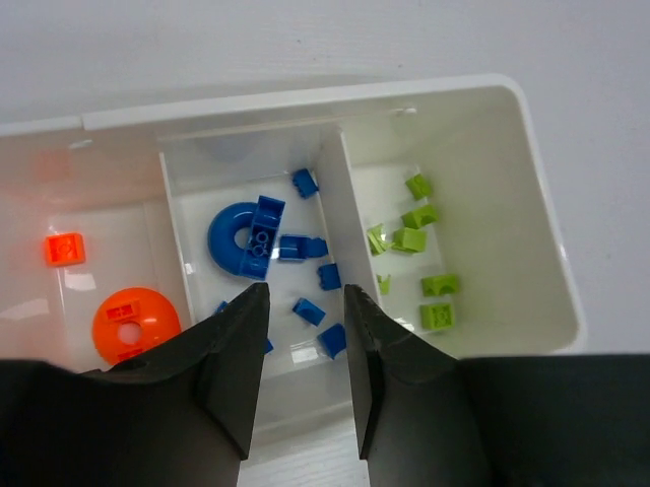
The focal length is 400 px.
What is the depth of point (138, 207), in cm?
23.4
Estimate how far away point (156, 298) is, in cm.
22.2
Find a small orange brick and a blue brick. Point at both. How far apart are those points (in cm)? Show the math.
Small orange brick: at (64, 249), depth ≈ 21.8 cm
Blue brick: at (306, 308), depth ≈ 23.7 cm
Gap across the image ≈ 13.8 cm
Depth gap = 23.7 - 21.8 = 1.9 cm
Total distance = sqrt(gap across the image^2 + depth gap^2) = sqrt(13.8^2 + 1.9^2) = 13.9 cm
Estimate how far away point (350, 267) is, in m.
0.225
